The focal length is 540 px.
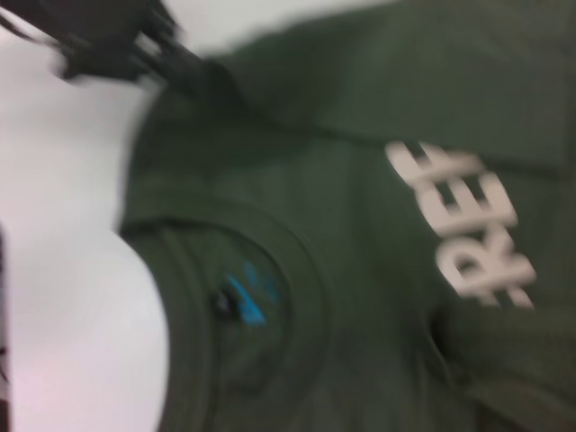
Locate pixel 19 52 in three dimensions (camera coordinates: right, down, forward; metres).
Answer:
(-0.231, -0.139, 0.464)

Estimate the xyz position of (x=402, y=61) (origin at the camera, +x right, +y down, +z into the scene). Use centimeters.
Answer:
(7.9, -11.2, 39.5)

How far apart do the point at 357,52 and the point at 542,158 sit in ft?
0.49

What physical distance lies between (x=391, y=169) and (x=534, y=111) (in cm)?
10.2

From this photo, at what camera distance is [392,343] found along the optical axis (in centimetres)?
29.4

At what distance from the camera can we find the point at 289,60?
40.2 cm

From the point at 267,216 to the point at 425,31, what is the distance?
18.8 cm

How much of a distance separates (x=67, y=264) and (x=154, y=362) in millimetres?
93

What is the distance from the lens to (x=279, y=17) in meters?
0.44

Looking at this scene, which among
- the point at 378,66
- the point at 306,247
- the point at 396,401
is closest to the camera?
the point at 396,401

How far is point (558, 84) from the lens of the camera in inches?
14.49

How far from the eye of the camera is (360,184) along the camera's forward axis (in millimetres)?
349

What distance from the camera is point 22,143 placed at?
41.1cm

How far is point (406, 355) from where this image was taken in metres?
0.29

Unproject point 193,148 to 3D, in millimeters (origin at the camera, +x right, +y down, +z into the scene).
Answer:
(-70, -48, 381)

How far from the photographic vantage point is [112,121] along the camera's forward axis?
0.41m

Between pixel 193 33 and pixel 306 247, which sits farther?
pixel 193 33

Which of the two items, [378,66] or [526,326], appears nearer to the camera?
[526,326]

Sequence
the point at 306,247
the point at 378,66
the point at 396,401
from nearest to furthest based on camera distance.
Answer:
1. the point at 396,401
2. the point at 306,247
3. the point at 378,66

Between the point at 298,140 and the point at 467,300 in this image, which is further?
the point at 298,140

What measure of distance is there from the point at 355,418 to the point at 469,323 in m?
0.08

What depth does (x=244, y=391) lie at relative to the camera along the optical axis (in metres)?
0.29

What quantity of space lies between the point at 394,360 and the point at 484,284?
2.56 inches
